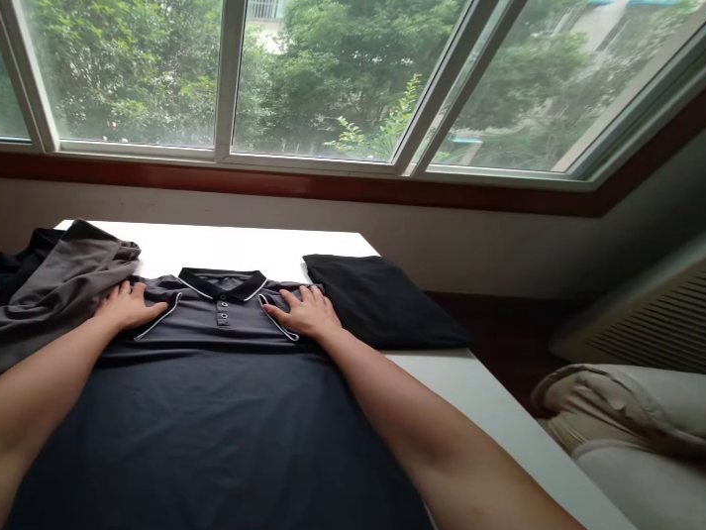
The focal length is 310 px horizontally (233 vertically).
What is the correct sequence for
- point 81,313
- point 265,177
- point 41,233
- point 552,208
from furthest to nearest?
point 552,208 → point 265,177 → point 41,233 → point 81,313

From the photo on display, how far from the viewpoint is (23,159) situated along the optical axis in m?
1.018

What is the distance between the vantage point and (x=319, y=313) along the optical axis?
1.849 ft

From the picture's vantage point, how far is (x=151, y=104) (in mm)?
4287

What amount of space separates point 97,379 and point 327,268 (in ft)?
1.768

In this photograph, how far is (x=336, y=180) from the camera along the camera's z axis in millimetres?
1634

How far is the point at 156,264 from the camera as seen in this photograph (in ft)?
2.110

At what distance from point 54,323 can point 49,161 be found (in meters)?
1.461

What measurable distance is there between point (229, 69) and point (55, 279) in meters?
0.994

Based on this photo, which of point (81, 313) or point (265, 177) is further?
point (265, 177)

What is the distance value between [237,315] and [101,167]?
4.652 feet

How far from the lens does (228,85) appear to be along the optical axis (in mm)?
936

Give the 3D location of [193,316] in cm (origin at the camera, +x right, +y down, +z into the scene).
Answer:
(-27.3, 12.4, 49.9)

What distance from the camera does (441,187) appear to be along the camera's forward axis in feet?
5.693

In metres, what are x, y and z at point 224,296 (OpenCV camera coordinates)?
(-0.240, 0.082, 0.569)

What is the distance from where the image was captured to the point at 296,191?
174.3 centimetres

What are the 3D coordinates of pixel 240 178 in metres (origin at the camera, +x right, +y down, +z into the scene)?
(-0.541, -0.587, 1.490)

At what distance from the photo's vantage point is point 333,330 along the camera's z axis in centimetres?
51.3

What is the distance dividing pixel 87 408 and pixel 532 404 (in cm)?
156.3

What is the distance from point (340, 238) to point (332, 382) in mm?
529

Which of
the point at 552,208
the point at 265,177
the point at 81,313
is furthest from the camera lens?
the point at 552,208

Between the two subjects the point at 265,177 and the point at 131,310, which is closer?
the point at 131,310

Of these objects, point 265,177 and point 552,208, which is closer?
point 265,177
